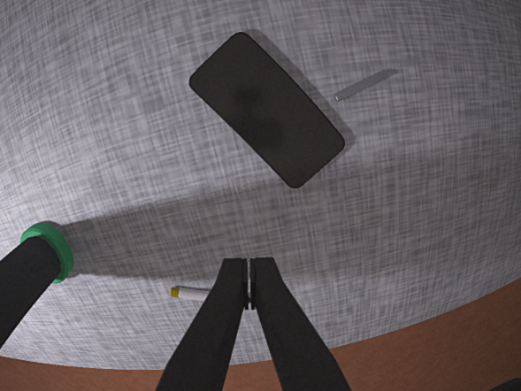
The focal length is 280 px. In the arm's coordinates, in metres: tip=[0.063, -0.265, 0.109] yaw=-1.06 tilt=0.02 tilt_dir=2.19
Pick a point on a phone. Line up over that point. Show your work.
Phone: at (267, 110)
Spot straight below the gripper: (248, 166)
Gap right in the picture ≈ 0.020 m
Gap up in the picture ≈ 0.058 m
Picture right, in the arm's axes = (cos(yaw), sin(yaw)) = (cos(-1.06), sin(-1.06)) = (0.489, -0.872)
Picture up, in the arm's axes = (-sin(yaw), cos(yaw)) = (0.872, 0.489)
Move = gap right × picture right + gap up × picture up = 0.020 × (0.489, -0.872) + 0.058 × (0.872, 0.489) = (0.060, 0.011) m
Goal = tip + move = (0.063, -0.265) + (0.060, 0.011) = (0.123, -0.254) m
Distance to move = √(0.060² + 0.011²) = 0.061 m
Lined up already (within 0.02 m)? 0.061 ≥ 0.02, so no
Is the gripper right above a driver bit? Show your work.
Driver bit: at (361, 85)
Spot straight below the gripper: (248, 166)
Gap right in the picture ≈ 0.115 m
Gap up in the picture ≈ 0.086 m
Picture right, in the arm's axes = (cos(yaw), sin(yaw)) = (cos(-1.06), sin(-1.06)) = (0.489, -0.872)
Picture up, in the arm's axes = (-sin(yaw), cos(yaw)) = (0.872, 0.489)
Move = gap right × picture right + gap up × picture up = 0.115 × (0.489, -0.872) + 0.086 × (0.872, 0.489) = (0.131, -0.058) m
Goal = tip + move = (0.063, -0.265) + (0.131, -0.058) = (0.194, -0.323) m
Distance to move = √(0.131² + (-0.058)²) = 0.143 m
Lined up (within 0.02 m)? 0.143 ≥ 0.02, so no
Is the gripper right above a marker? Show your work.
Marker: at (190, 294)
Spot straight below the gripper: (248, 166)
Gap right in the picture ≈ -0.076 m
Gap up in the picture ≈ -0.157 m
Picture right, in the arm's axes = (cos(yaw), sin(yaw)) = (cos(-1.06), sin(-1.06)) = (0.489, -0.872)
Picture up, in the arm's axes = (-sin(yaw), cos(yaw)) = (0.872, 0.489)
Move = gap right × picture right + gap up × picture up = -0.076 × (0.489, -0.872) + (-0.157) × (0.872, 0.489) = (-0.174, -0.011) m
Goal = tip + move = (0.063, -0.265) + (-0.174, -0.011) = (-0.111, -0.276) m
Distance to move = √((-0.174)² + (-0.011)²) = 0.174 m
Lined up (within 0.02 m)? 0.174 ≥ 0.02, so no
